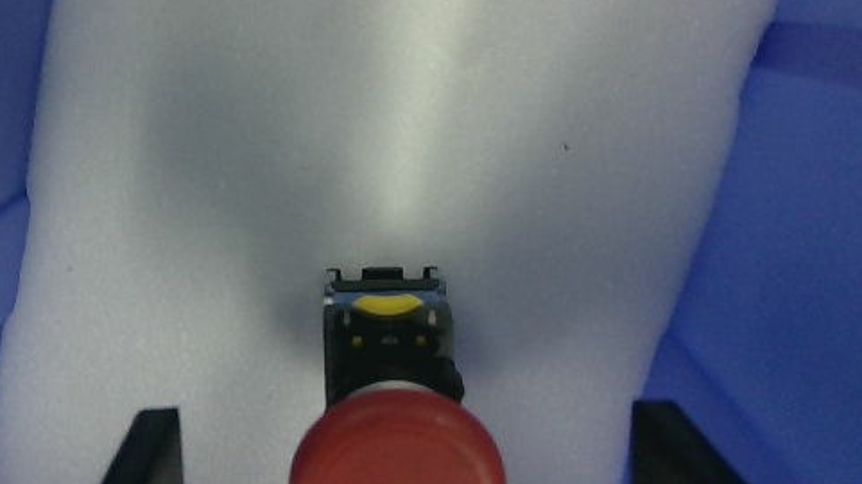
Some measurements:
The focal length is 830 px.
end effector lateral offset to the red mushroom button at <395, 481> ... Left: 2 mm
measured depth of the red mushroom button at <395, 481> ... 146 mm
